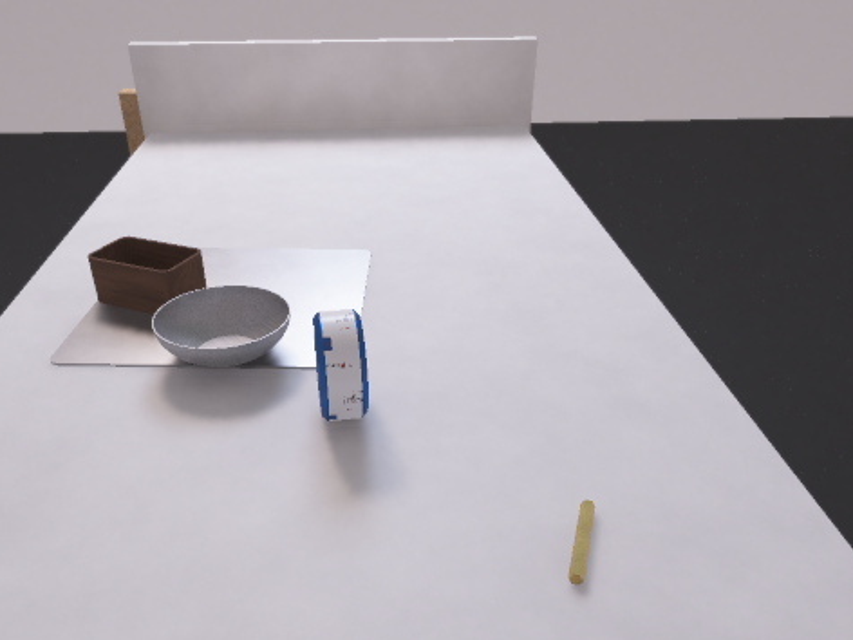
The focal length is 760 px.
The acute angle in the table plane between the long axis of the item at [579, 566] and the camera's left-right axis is 74 deg.
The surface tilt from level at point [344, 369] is 64 deg.
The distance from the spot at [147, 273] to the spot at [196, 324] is 7.5cm.
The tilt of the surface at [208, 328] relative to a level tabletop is 33 deg.
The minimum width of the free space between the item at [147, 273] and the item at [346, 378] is 19.1cm.
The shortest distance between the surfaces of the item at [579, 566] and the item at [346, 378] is 17.0cm.
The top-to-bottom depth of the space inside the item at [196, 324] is 3.6cm.
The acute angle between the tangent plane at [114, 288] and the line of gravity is 0 deg.
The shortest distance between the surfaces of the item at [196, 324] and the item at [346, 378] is 4.1cm.
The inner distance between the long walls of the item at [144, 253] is 5.5cm.
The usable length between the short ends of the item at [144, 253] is 9.4cm.
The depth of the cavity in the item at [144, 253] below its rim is 4.5cm.
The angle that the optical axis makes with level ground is 28 deg.
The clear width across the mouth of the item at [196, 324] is 11.7cm.
